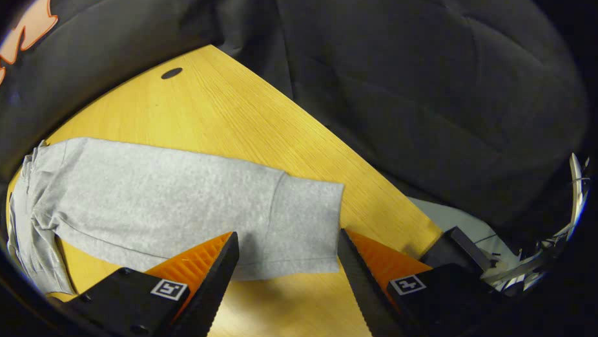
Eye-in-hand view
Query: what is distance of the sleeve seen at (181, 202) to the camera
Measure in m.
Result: 0.195 metres
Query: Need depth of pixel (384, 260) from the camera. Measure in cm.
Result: 10.3 centimetres
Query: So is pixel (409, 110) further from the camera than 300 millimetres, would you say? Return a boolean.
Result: True
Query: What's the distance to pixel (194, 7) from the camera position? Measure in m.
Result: 0.371 metres
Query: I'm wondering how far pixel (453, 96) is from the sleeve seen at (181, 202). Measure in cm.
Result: 62.2 centimetres
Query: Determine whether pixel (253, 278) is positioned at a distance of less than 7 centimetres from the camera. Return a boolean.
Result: False
